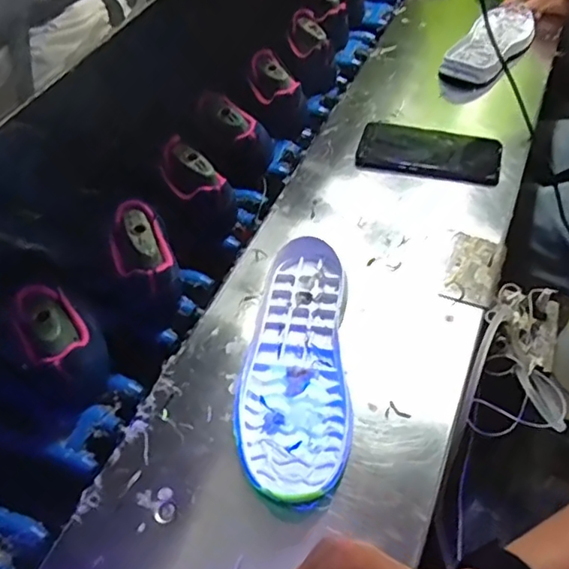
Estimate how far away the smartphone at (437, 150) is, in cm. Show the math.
Edge pixels: (358, 143), (500, 164)
Actual span across the view ≈ 16.5 cm
Span in pixels = √((500 - 358)² + (164 - 143)²) = 144 px
Focal length ≈ 580 px
Distance = focal length · actual span / span in pixels = 580 · 16.5 / 144 = 66.5 cm
